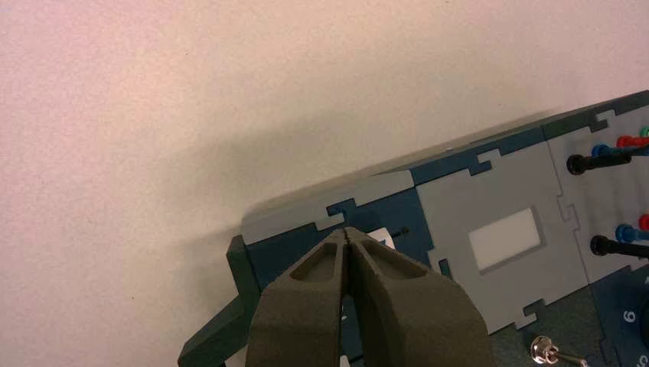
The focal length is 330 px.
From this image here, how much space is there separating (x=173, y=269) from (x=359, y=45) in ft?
0.763

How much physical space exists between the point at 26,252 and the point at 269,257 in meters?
0.181

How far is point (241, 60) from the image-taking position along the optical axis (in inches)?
10.23

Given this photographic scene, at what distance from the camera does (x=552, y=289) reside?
20.9cm

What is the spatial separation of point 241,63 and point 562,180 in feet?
0.797

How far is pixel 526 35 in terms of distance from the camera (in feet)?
1.052

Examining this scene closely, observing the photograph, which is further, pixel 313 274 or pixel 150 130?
pixel 150 130

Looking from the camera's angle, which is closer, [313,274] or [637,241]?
[313,274]

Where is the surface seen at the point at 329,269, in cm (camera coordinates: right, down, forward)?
(0.2, 2.5, 9.7)

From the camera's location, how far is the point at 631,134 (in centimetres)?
23.0

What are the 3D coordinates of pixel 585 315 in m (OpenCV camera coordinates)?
(0.170, 0.085, 0.213)

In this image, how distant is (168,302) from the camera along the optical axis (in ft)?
0.785

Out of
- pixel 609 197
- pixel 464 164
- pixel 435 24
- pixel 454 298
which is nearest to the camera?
pixel 454 298

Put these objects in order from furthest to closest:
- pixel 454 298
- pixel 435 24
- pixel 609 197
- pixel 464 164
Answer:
pixel 435 24 > pixel 609 197 > pixel 464 164 > pixel 454 298

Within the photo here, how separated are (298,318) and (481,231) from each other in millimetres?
163

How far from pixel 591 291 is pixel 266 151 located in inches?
9.65

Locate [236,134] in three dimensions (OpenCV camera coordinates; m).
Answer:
(-0.067, -0.039, 0.256)

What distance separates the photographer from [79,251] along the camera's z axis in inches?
8.99

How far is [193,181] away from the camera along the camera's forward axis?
0.811ft

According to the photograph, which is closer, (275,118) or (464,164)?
(464,164)

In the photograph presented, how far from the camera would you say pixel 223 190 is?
9.90 inches

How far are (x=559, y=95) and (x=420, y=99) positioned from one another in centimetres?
15.3

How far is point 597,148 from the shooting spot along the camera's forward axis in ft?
0.719
